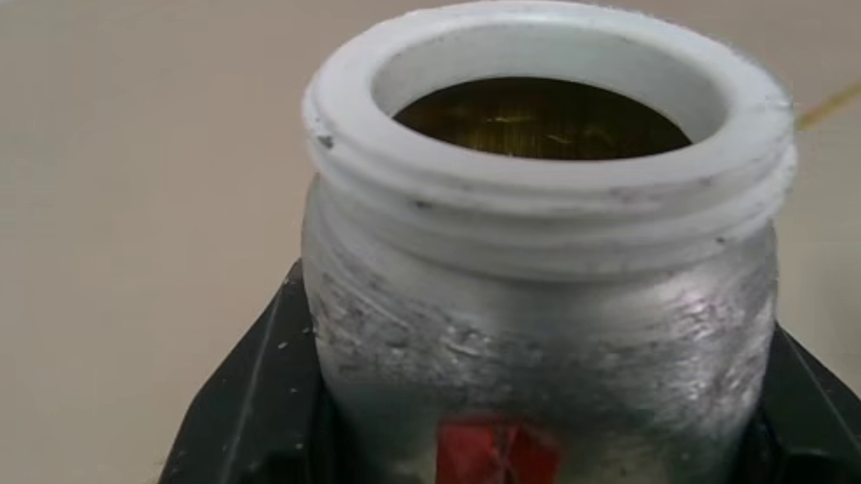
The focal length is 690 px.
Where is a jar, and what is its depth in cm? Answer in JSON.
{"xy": [557, 140], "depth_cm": 7.2}
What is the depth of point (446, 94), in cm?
7.0
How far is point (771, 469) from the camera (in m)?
0.061
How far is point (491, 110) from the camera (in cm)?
7.2
